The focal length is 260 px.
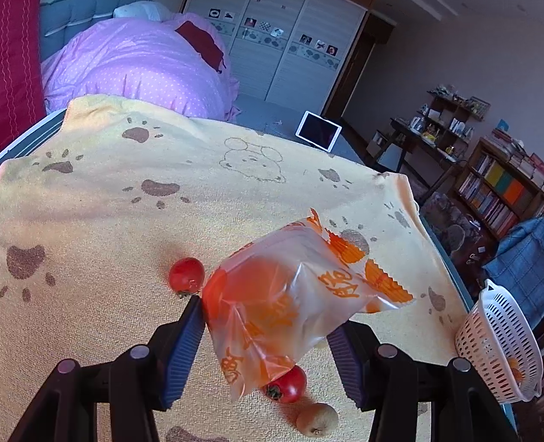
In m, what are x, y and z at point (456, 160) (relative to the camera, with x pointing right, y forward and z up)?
(1.745, 2.006, 0.589)

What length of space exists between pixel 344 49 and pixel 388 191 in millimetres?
3554

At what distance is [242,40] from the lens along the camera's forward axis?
2963 mm

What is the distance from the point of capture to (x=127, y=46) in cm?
82.7

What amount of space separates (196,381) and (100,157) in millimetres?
283

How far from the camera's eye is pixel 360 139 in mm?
4176

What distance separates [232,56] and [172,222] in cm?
366.7

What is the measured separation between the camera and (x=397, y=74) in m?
3.53

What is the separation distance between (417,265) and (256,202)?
0.833ft

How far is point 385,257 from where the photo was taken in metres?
0.33

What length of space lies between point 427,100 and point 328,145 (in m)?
2.47

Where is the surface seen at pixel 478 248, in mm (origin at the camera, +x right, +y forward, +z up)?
(1443, 1420, -171)

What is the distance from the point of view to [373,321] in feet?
0.80

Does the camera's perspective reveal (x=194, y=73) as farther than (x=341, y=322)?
Yes

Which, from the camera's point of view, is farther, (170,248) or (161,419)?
(170,248)

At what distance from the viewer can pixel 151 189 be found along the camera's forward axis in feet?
0.86

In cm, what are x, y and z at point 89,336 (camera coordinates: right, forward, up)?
(-12.5, 13.7, -7.8)

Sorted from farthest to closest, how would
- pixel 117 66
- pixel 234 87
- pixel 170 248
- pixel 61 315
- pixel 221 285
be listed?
pixel 234 87 > pixel 117 66 > pixel 170 248 > pixel 61 315 > pixel 221 285

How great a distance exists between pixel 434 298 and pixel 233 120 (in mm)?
1494

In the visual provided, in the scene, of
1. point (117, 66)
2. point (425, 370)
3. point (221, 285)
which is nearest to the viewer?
point (425, 370)

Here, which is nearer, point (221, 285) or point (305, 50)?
point (221, 285)

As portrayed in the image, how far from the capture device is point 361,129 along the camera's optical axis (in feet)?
14.27

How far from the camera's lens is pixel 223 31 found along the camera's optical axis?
285.3 cm
